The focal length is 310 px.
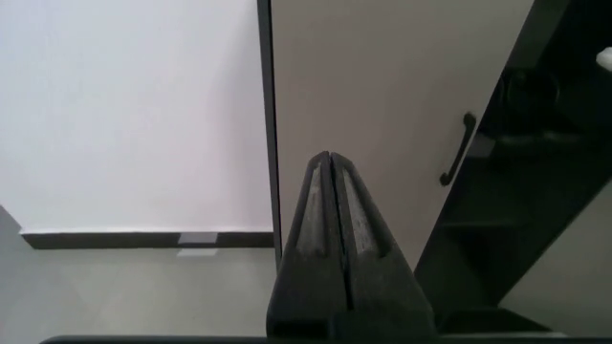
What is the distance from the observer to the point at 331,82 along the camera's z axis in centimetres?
23.6

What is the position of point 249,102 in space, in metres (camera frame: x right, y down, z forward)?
(-0.084, -0.109, 0.468)

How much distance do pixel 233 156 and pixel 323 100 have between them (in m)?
0.32

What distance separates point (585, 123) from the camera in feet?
1.11

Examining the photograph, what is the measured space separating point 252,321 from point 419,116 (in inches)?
19.25

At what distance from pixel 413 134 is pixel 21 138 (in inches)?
23.17

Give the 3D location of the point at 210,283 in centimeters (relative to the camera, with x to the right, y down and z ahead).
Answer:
(-19.0, 21.7, 62.8)

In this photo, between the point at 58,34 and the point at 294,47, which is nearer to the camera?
the point at 294,47

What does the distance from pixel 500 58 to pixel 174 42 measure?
1.227 feet

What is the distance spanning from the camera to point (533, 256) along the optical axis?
43.2 cm

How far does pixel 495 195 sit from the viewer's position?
50.7cm

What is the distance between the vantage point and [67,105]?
461mm

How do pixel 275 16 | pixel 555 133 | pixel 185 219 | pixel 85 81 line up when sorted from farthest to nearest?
pixel 185 219, pixel 85 81, pixel 555 133, pixel 275 16

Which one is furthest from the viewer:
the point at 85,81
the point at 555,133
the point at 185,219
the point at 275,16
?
the point at 185,219

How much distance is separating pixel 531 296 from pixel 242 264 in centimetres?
51.1

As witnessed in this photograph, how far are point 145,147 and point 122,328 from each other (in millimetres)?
331

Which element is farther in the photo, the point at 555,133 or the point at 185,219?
the point at 185,219

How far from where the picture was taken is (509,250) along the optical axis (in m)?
0.48

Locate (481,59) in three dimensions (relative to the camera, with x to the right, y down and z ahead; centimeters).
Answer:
(13.1, -8.6, 23.2)

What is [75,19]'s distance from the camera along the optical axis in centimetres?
38.7

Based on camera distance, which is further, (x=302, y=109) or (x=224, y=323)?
(x=224, y=323)

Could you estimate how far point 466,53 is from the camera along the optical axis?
229 mm

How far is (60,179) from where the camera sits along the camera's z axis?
1.803 ft
